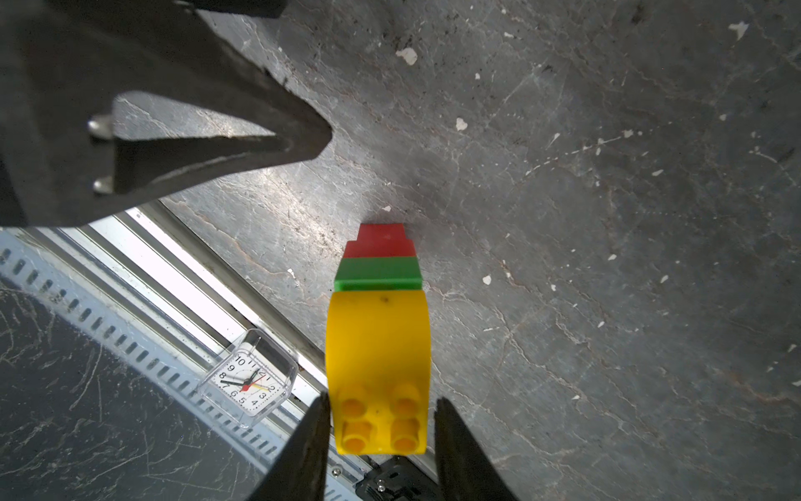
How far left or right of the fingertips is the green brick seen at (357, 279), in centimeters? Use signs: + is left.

1.2

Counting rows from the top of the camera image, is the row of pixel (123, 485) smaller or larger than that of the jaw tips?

Larger.

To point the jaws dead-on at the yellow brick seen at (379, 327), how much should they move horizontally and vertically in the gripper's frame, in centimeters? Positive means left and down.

0.3, -2.5

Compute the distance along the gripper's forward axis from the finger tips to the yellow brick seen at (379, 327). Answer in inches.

0.4

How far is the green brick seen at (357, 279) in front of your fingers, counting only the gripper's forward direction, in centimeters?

2.9

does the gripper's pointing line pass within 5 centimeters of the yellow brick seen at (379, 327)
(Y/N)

Y.

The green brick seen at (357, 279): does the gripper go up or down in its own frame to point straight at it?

up

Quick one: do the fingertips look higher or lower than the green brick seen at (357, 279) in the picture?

Lower.

